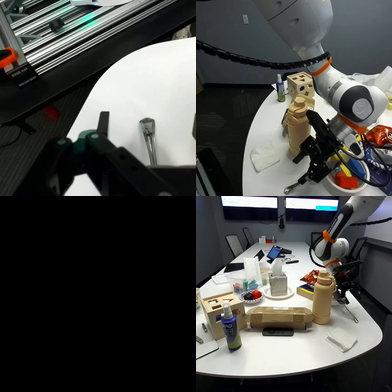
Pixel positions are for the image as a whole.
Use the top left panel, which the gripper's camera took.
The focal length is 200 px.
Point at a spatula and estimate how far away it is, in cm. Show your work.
Pixel: (150, 140)
Edge pixels: (147, 117), (149, 159)
Size in pixels = sqrt((149 - 147)^2 + (159 - 117)^2) = 42 px
Actual size: about 5.5 cm
Depth = focal length * actual size / size in pixels = 200 * 5.5 / 42 = 26.2 cm
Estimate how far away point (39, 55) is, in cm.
31.8
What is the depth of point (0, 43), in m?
0.344
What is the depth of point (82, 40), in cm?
33.7
